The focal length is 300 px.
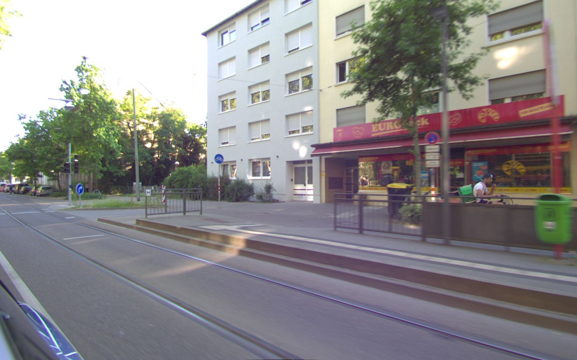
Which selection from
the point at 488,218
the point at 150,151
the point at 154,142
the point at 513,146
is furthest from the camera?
the point at 154,142

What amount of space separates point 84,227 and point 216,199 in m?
13.0

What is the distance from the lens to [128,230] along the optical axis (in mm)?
9577

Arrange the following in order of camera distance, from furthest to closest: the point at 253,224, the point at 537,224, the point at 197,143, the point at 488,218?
the point at 197,143 > the point at 253,224 > the point at 488,218 > the point at 537,224

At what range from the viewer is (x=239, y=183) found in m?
22.4

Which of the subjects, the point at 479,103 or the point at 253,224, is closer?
the point at 253,224

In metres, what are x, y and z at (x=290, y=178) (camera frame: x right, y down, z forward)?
(0.46, -0.07, 21.26)

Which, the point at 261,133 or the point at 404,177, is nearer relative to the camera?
the point at 404,177

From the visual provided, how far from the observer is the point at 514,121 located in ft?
39.3

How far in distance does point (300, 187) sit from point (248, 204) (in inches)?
151

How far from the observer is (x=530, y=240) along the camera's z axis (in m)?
5.16

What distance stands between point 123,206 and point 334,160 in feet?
43.8

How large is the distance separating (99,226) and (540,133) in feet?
53.8

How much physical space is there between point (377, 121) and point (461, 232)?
11.7m

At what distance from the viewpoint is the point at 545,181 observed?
1435 cm

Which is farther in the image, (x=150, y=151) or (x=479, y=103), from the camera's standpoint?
(x=150, y=151)

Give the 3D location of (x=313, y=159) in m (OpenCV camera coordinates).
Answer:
(1.91, -1.24, 19.26)

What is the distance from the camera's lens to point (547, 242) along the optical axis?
5.01 meters

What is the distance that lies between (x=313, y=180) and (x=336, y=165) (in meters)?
2.00

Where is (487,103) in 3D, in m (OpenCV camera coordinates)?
(9.01, -3.27, 13.25)

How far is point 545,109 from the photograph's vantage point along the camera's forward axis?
11.4 m

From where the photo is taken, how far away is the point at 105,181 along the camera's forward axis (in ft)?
141

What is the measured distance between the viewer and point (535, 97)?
38.1ft
